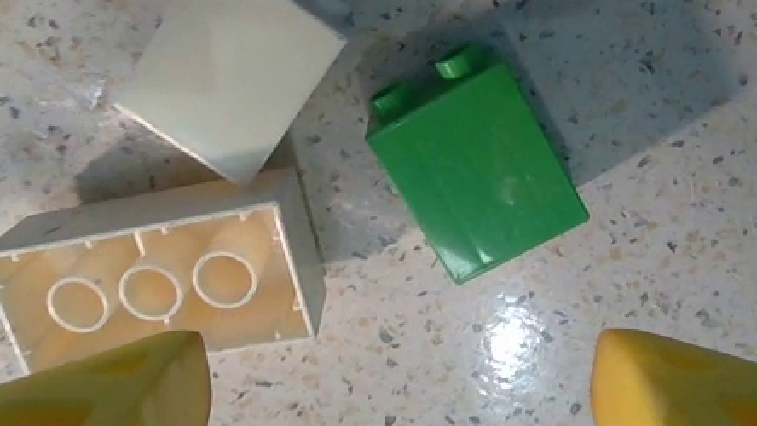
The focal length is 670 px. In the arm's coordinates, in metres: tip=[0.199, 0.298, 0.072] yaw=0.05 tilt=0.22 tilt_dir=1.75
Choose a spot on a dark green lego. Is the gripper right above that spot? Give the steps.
Dark green lego: pixel (464, 152)
Spot straight below the gripper: (405, 206)
Error right in the image: about 0.012 m
Error up in the image: about 0.016 m
Image right, in the arm's axes = (cos(yaw), sin(yaw)) = (cos(0.05), sin(0.05)) = (0.999, 0.050)
Image up, in the arm's axes = (-sin(yaw), cos(yaw)) = (-0.050, 0.999)
Move = error right * image right + error up * image up = 0.012 * (0.999, 0.050) + 0.016 * (-0.050, 0.999) = (0.011, 0.017) m
Target = tip + move = (0.199, 0.298) + (0.011, 0.017) = (0.210, 0.315) m
Distance to move = sqrt(0.011^2 + 0.017^2) = 0.02025 m
Lined up (within 0.02 m)? 0.02025 >= 0.02, so no
